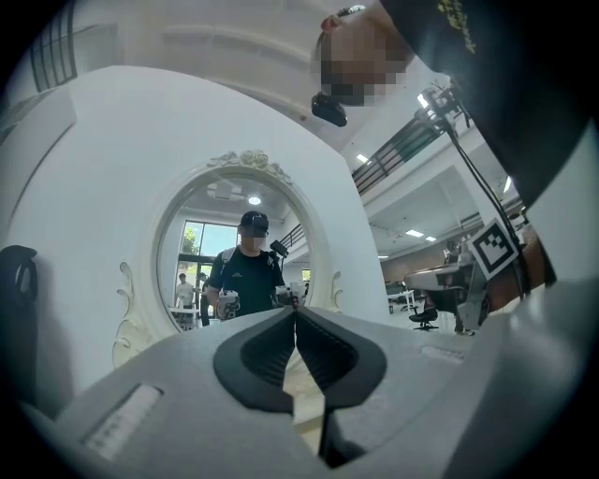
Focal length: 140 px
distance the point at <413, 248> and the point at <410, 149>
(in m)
Looks like 4.46 meters.
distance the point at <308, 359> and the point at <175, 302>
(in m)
Looks like 0.36 meters.
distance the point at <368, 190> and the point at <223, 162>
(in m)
Looks like 3.30 meters.
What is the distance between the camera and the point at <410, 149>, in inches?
Maybe 84 inches.
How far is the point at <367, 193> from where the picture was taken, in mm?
It's about 2848 millimeters away.
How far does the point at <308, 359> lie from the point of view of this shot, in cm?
Roughly 9 centimeters.
